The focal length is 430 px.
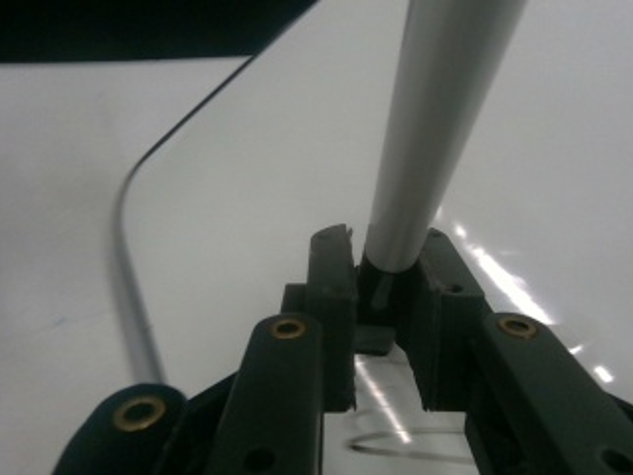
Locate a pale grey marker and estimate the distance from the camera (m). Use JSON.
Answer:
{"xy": [434, 127], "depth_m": 0.058}

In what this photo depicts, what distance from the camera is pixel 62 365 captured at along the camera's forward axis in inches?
6.85

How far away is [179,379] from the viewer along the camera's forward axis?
140 millimetres

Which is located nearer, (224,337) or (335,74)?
(224,337)

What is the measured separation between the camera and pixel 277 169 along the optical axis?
15.7cm

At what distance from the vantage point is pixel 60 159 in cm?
25.7

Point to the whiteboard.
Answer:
[612,149]

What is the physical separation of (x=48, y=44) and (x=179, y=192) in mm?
262

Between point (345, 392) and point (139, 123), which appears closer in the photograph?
point (345, 392)

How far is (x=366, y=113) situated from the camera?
0.147m

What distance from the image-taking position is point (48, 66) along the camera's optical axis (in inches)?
12.77

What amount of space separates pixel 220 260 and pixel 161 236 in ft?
0.117

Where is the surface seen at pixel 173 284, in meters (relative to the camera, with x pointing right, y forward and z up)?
(-0.052, 0.159, -0.017)

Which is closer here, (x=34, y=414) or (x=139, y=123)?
(x=34, y=414)

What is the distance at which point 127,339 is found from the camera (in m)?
0.185

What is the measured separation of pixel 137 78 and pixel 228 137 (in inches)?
7.94

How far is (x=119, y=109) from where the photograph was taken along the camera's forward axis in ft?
0.986

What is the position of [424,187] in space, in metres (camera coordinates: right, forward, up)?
(0.017, 0.068, 0.008)

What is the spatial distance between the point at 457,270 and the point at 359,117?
0.081m
